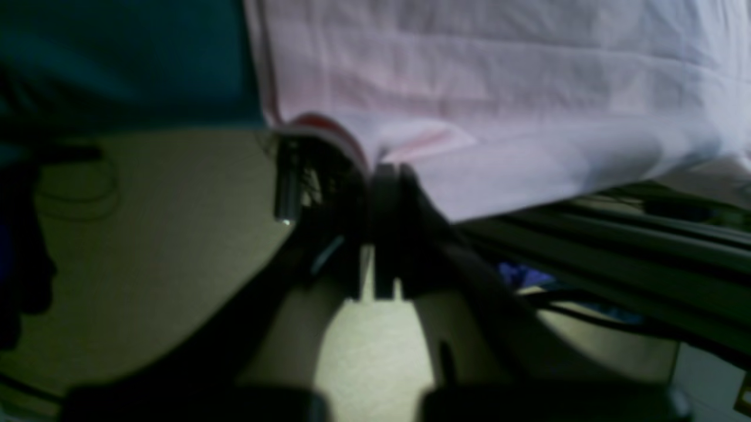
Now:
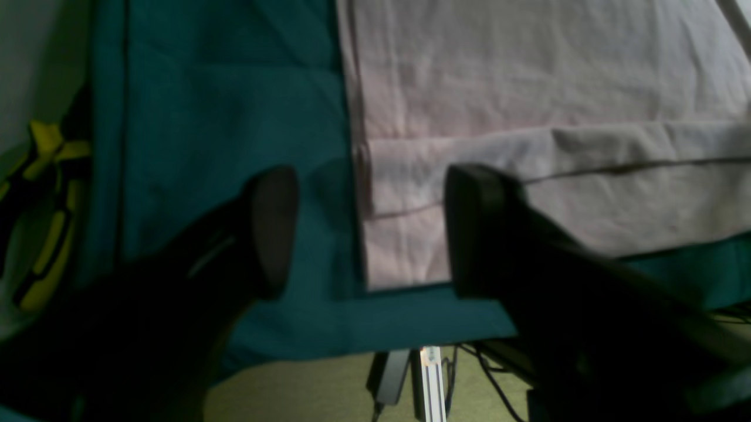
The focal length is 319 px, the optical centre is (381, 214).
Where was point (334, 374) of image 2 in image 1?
[248, 257]
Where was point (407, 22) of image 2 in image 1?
out of view
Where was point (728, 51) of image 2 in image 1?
out of view
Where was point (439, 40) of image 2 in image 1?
out of view
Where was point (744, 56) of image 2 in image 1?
out of view
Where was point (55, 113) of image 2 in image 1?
out of view
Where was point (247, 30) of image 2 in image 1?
out of view
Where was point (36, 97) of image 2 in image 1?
out of view
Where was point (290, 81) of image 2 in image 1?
out of view
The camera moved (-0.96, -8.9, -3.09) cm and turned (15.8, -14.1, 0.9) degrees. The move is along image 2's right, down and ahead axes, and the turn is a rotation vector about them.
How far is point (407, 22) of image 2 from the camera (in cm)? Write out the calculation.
Match in image 1: out of view, so can't triangulate
Depth ≈ 21.3 cm
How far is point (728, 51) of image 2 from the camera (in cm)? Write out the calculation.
Match in image 1: out of view, so can't triangulate
Depth ≈ 26.4 cm
